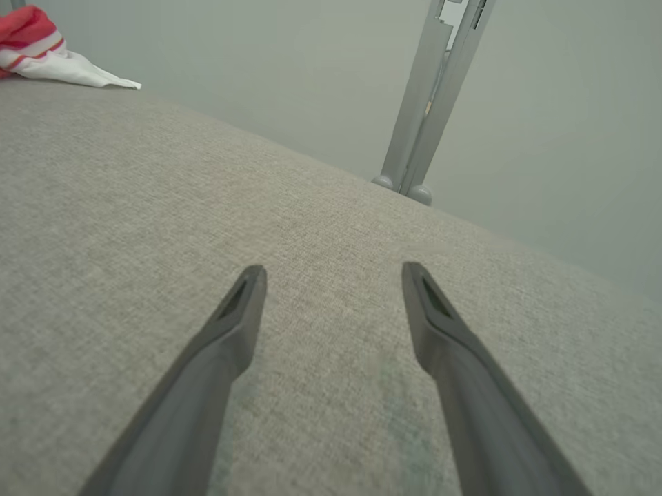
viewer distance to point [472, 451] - 62 millimeters.
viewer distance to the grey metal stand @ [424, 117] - 518 millimeters.
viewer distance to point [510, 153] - 490 millimeters.
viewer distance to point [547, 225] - 511 millimeters.
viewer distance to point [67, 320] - 106 millimeters.
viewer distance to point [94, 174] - 176 millimeters.
